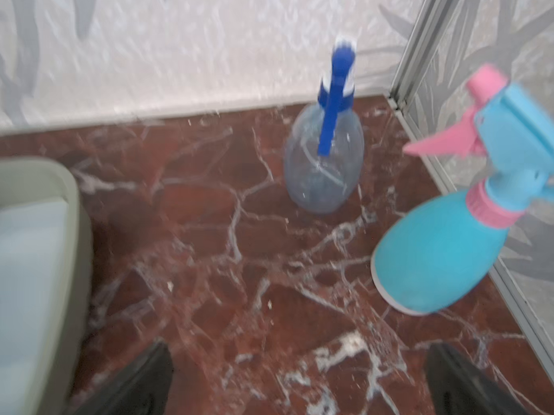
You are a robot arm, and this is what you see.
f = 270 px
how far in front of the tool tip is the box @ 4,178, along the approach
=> 182 mm.
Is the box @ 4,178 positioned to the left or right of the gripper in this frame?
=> Left.
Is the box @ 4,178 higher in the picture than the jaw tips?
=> Yes.
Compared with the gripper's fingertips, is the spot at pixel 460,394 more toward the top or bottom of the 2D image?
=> Bottom.
